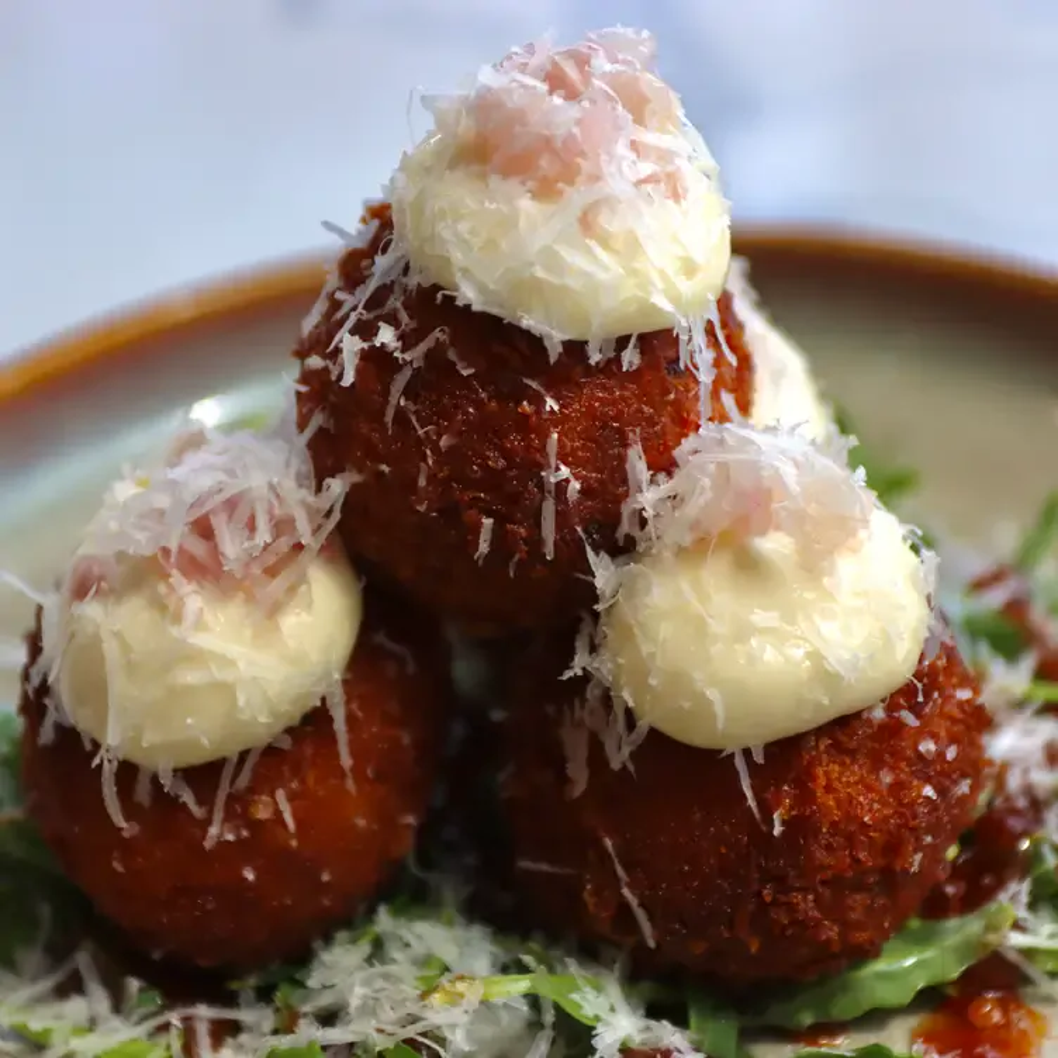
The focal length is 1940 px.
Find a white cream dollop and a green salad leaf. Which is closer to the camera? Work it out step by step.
White cream dollop: at (573, 222), depth ≈ 17.0 cm
Green salad leaf: at (895, 971), depth ≈ 19.4 cm
Depths: 17.0 < 19.4
Closer: white cream dollop
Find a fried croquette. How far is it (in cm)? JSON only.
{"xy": [746, 837], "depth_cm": 18.0}
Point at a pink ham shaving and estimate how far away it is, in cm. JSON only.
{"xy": [215, 518], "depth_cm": 18.3}
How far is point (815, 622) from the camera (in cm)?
17.4
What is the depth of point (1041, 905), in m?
0.205
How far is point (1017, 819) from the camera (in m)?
0.209
